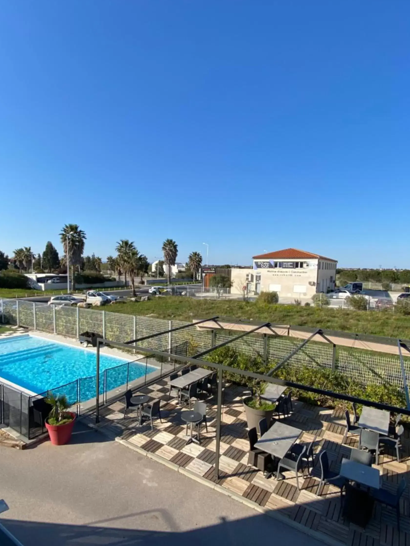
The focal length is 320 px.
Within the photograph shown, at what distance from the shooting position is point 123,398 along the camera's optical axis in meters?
9.01

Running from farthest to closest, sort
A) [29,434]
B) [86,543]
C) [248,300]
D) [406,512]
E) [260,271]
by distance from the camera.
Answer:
[260,271] → [248,300] → [29,434] → [406,512] → [86,543]

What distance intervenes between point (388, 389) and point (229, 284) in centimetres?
4453

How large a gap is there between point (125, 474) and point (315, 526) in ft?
11.1

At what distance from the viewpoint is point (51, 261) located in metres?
68.9

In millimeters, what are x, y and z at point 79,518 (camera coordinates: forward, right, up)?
(4646, -1972, -3865)

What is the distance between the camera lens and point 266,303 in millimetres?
33254

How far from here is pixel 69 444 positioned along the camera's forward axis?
6.67 m

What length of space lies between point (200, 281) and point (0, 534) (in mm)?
70306

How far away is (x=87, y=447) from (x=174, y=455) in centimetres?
192

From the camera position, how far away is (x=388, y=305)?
32729 millimetres

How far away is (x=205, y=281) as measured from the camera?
6147 cm

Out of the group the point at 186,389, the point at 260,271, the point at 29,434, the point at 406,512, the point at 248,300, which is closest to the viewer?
the point at 406,512

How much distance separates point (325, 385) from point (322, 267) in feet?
125

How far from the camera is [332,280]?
52865mm

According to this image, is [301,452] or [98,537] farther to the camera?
[301,452]

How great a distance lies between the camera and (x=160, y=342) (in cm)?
1314

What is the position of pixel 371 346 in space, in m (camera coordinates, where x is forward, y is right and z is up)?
(9.19, 4.69, -2.15)

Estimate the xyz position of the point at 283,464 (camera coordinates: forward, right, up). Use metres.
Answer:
(5.78, 1.44, -3.59)

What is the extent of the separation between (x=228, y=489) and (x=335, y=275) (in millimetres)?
63175

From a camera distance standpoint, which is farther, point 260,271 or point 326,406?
point 260,271

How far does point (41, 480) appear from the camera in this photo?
5.44 metres

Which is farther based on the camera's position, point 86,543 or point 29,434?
point 29,434
